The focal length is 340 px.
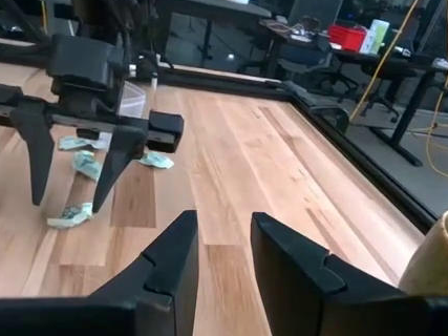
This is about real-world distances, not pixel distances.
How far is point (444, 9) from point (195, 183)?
165.19 inches

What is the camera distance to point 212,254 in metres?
0.31

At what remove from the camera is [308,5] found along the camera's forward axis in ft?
10.26

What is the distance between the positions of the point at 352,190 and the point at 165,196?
268 mm

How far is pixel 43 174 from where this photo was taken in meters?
0.28

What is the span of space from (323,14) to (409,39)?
114.7cm

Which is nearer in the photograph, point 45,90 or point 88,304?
point 88,304

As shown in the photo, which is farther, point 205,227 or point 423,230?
point 423,230

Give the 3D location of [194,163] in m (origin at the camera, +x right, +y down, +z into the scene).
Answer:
(-0.040, -0.006, 0.451)

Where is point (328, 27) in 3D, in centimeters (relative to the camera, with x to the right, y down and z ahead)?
(87.6, -119.0, 294.9)

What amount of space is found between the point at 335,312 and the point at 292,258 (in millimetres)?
18

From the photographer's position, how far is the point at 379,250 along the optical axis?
377mm

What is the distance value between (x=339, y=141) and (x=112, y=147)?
1.450 feet

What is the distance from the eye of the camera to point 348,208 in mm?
439

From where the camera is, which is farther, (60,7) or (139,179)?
(60,7)

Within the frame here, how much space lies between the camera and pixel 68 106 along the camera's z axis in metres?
0.29

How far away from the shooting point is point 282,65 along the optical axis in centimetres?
320.5

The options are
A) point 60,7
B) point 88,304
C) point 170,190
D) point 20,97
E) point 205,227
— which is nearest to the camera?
point 88,304

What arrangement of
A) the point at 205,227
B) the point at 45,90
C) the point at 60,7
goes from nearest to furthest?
1. the point at 205,227
2. the point at 45,90
3. the point at 60,7

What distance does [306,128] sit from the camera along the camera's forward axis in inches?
26.00

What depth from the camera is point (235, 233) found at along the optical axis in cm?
34.6

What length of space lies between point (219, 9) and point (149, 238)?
1.09m

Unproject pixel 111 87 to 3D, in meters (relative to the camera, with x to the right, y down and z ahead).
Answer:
(-0.091, -0.065, 0.269)
